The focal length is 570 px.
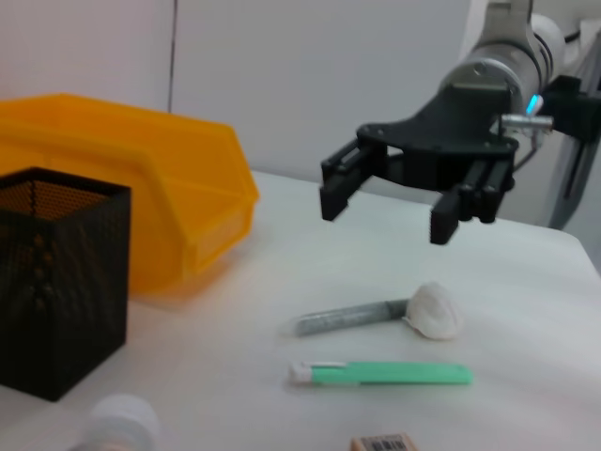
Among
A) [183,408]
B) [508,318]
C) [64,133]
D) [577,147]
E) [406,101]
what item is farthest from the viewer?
[577,147]

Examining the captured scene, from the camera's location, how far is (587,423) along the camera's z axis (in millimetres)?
363

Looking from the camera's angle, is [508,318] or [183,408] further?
[508,318]

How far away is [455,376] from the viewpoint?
0.38 meters

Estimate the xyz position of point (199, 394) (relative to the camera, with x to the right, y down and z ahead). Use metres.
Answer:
(-0.057, 0.100, 0.344)

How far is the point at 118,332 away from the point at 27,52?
0.35 m

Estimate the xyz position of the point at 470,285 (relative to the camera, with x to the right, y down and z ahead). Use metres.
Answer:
(0.167, 0.054, 0.545)

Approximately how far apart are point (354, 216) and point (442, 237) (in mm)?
431

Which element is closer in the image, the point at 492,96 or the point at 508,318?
the point at 492,96

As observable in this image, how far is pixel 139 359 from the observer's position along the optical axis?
0.37 metres

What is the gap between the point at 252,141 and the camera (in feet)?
2.79

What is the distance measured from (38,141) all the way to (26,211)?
0.07 meters

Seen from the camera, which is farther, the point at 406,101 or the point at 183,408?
the point at 406,101

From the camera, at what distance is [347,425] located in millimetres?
333

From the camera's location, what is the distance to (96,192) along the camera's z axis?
354mm

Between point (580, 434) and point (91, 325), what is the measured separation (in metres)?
0.30

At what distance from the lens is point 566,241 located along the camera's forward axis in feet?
2.32

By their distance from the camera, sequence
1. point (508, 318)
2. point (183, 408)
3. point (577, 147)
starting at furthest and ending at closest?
1. point (577, 147)
2. point (508, 318)
3. point (183, 408)

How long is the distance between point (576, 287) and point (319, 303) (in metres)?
0.28

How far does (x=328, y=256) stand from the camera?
572mm

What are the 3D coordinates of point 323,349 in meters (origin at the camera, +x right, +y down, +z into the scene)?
(0.021, 0.087, 0.406)

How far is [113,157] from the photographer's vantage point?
402 millimetres

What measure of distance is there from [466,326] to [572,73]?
1.74m
